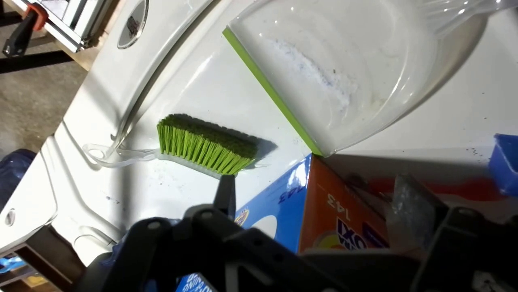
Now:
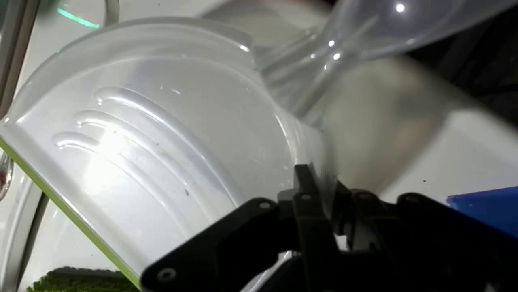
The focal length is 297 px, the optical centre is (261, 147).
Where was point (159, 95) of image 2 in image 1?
out of view
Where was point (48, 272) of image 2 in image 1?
[169, 115]
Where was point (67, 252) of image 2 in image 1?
[188, 103]
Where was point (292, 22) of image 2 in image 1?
out of view
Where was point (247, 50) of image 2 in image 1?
out of view
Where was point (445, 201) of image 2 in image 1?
[492, 136]
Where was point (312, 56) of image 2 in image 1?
out of view
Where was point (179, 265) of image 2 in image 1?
on the gripper
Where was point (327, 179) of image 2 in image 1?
on the gripper
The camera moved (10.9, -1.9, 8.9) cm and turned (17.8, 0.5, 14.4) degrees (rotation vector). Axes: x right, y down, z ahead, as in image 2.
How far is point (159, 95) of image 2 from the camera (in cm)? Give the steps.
Match in image 1: out of view, so can't triangulate
Depth ≈ 19.9 cm
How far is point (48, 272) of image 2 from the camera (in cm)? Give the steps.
Match in image 1: (169, 115)
Lens distortion: small
Corrected for the turn = (169, 115) rotated by (-17.8, -0.5, -14.4) degrees = (170, 233)
Parallax in x = 170 − 48 = 122 px
Pixels from centre = 170 − 261 = -91 px
Depth = (focal length × move right − pixels from centre × move ahead) ÷ parallax = (297 × 10.9 − (-91) × 8.9) ÷ 122 = (3237.3 − (-809.9)) ÷ 122 = 4047.2 ÷ 122 = 33.2 cm
